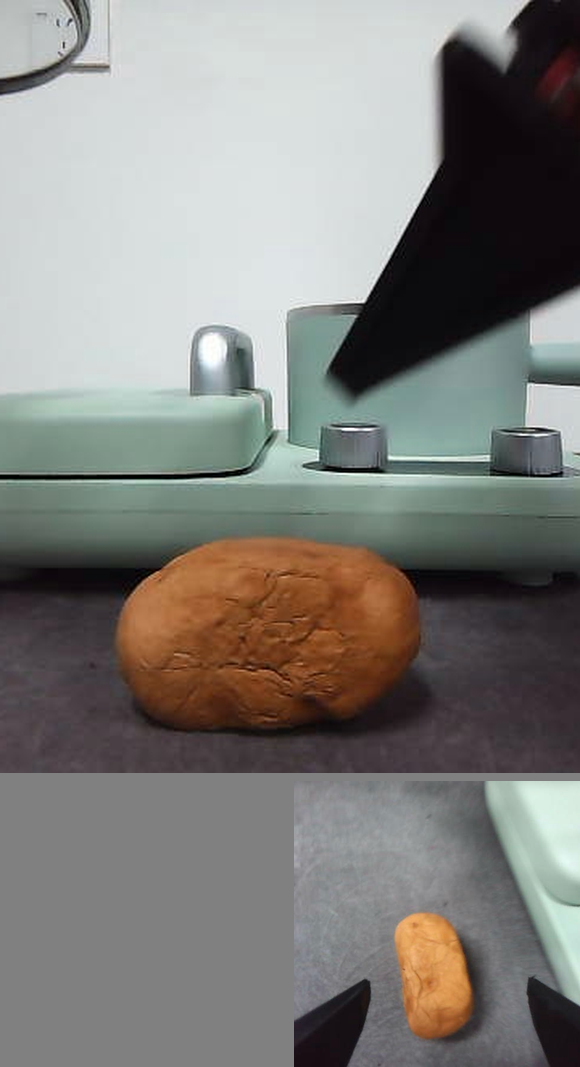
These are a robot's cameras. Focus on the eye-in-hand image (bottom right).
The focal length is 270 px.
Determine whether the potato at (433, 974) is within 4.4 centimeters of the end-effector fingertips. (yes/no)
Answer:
No
